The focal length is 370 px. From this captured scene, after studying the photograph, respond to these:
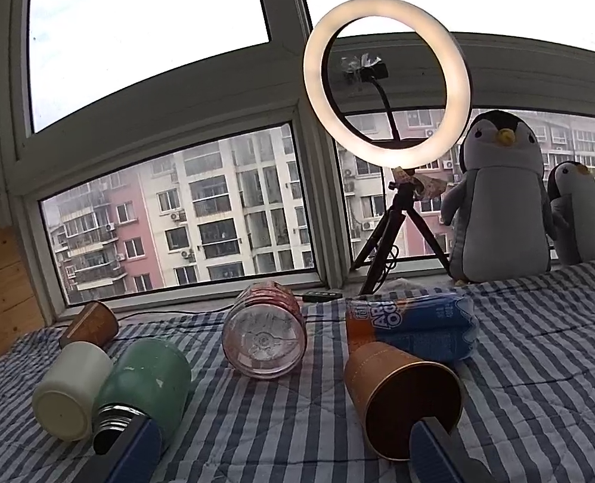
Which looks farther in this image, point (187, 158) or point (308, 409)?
point (187, 158)

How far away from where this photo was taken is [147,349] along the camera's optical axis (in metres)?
0.301

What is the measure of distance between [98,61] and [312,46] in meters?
0.474

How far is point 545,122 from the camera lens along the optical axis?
58.9 centimetres

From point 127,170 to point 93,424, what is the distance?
0.608 m

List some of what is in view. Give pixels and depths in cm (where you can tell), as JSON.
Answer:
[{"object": "pink clear cup", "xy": [264, 337]}, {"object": "tripod", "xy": [400, 198], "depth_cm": 53.8}, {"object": "blue-orange cup", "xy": [417, 322], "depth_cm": 31.0}]

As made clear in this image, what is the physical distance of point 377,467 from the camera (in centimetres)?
20.5

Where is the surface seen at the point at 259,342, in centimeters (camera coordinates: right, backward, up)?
(-3.7, -34.7, -9.8)

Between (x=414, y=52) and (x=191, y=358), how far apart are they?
57.2 cm

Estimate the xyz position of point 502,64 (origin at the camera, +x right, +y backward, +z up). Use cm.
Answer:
(36.5, -53.9, 34.4)

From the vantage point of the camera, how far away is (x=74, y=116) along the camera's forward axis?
0.644 m

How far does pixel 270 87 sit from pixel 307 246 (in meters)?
0.308

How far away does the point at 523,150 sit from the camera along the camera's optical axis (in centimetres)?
49.7

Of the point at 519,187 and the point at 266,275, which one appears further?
the point at 266,275

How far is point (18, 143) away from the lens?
26.43 inches

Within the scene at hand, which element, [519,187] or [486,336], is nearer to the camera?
[486,336]

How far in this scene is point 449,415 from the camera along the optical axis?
0.713ft

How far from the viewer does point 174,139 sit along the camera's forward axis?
0.652m
